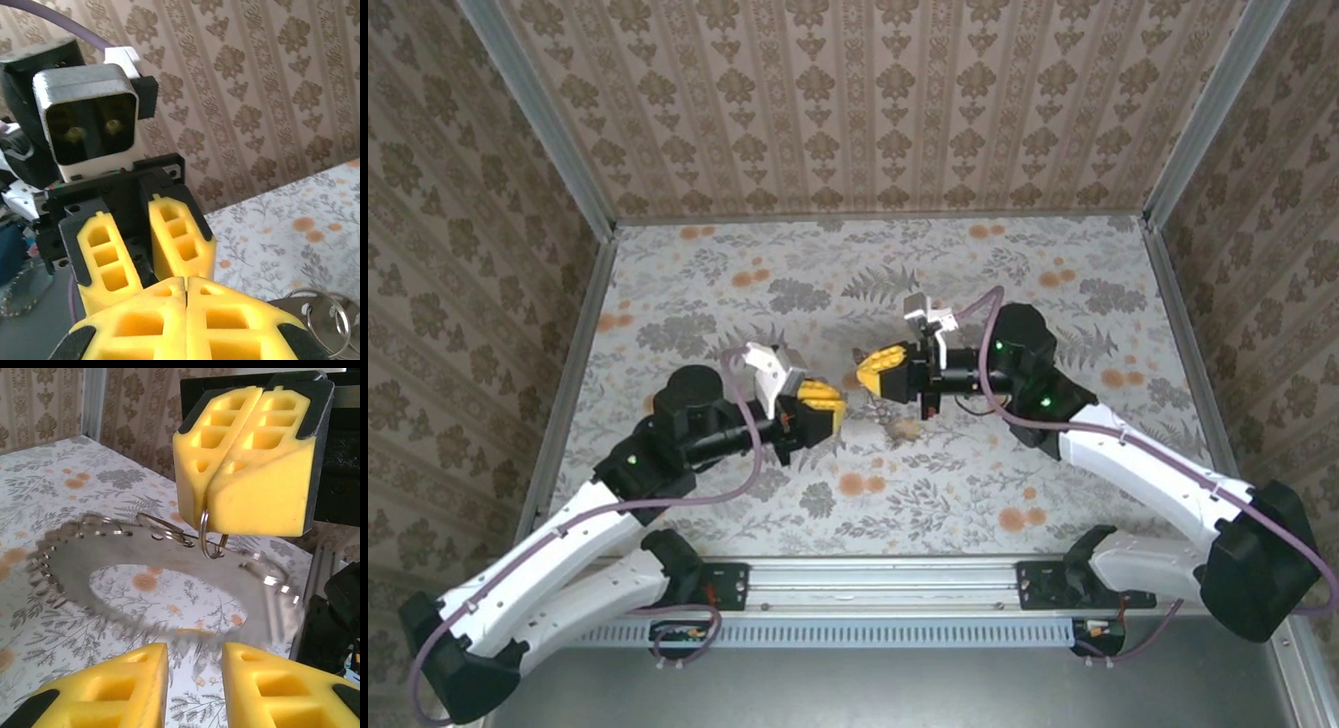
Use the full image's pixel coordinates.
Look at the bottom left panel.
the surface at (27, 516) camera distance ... 52.7 cm
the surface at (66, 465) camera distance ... 69.0 cm
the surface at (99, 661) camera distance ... 36.4 cm
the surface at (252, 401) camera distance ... 11.0 cm
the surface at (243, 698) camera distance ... 6.2 cm
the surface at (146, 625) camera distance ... 42.2 cm
